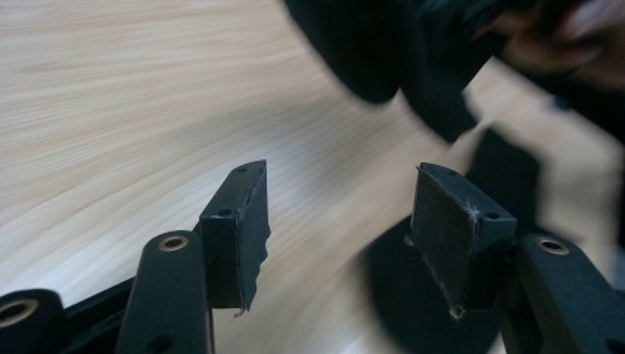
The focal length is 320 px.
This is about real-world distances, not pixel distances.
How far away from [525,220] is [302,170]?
0.183 metres

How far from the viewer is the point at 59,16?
0.743ft

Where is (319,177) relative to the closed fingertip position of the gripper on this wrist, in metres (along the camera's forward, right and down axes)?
(0.095, -0.005, -0.006)

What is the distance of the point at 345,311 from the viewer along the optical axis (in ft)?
0.508

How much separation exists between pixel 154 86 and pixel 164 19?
0.093 m

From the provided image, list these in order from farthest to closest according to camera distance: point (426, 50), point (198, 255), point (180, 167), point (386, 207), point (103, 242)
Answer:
1. point (386, 207)
2. point (180, 167)
3. point (103, 242)
4. point (426, 50)
5. point (198, 255)

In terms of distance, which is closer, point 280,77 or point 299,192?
point 299,192

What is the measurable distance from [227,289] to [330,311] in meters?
0.090

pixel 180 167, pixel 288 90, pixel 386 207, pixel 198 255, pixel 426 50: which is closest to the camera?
pixel 198 255

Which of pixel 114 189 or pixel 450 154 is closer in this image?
pixel 114 189

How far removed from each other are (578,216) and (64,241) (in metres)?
0.371

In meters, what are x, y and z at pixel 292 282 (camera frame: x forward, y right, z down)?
(0.156, -0.009, 0.052)

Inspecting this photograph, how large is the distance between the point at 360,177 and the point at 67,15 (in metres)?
0.242

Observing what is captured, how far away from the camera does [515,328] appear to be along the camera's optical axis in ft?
0.208

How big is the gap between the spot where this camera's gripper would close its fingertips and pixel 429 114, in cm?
4.7

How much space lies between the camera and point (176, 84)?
22.0 cm

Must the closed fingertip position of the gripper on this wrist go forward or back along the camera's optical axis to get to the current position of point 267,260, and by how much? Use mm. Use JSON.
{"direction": "forward", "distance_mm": 47}

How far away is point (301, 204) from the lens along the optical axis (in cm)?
18.9

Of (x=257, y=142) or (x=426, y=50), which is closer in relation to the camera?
(x=426, y=50)

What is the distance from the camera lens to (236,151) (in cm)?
19.9

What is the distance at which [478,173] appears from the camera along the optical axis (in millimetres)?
268

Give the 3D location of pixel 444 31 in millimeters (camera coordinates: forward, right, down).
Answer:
(123, 52, -56)

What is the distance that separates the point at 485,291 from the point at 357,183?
0.470 ft

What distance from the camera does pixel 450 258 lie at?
0.266 ft

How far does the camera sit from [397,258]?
18.5 centimetres

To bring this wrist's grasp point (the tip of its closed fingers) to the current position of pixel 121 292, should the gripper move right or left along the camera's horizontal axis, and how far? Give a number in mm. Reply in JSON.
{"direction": "left", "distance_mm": 49}

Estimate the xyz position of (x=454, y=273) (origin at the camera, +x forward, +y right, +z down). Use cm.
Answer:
(7.9, 3.6, 2.4)
